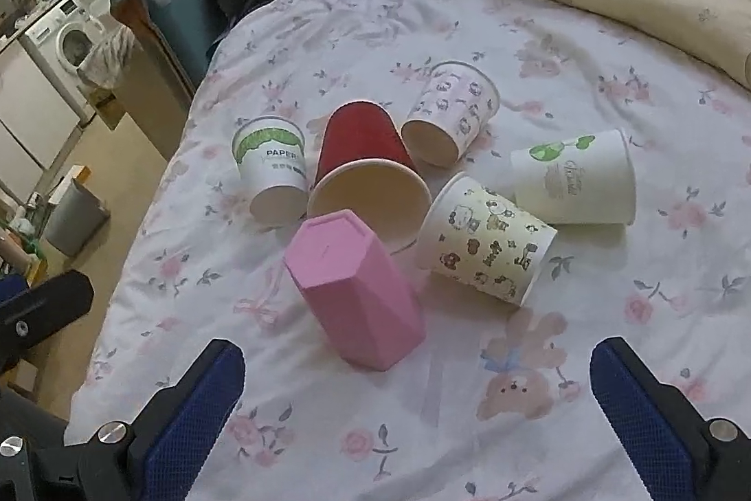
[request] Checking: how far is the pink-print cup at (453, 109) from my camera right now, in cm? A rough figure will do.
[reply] ~32 centimetres.
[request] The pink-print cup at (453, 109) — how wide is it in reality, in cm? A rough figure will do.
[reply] ~6 centimetres.
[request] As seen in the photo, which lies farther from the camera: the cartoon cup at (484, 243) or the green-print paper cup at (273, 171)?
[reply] The green-print paper cup.
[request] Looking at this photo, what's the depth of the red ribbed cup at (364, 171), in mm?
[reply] ~271 millimetres.
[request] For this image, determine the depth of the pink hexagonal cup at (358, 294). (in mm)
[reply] ~211 millimetres.
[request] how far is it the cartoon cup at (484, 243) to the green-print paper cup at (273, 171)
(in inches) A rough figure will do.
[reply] ~7 inches.
